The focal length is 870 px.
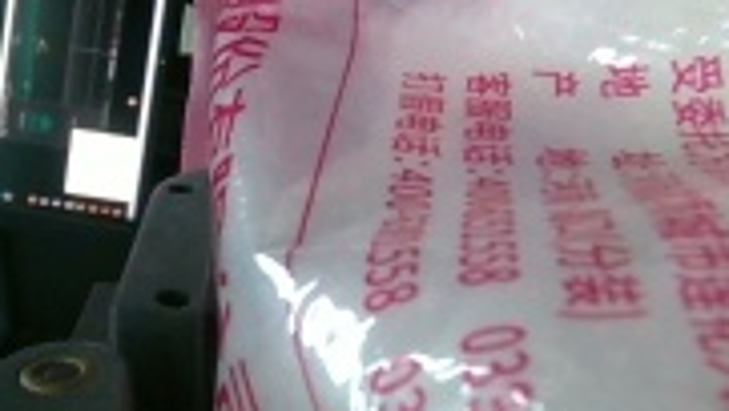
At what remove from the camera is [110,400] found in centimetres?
7.4

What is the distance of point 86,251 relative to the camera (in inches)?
66.32

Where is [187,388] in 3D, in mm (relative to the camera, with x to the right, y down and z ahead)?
(-18, 18, 86)

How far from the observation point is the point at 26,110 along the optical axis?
151.1cm

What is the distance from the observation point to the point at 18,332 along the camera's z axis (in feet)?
5.636

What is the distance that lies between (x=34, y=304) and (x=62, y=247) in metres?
0.134

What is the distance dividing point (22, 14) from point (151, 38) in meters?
0.229

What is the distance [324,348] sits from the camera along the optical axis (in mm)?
75

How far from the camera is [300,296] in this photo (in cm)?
7.9

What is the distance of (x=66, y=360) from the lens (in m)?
0.080

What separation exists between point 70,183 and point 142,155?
0.140m

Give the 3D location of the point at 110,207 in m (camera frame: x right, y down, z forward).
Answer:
(-0.464, 0.004, 1.556)

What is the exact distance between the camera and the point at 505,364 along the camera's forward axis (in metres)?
0.069

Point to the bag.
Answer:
(694, 259)
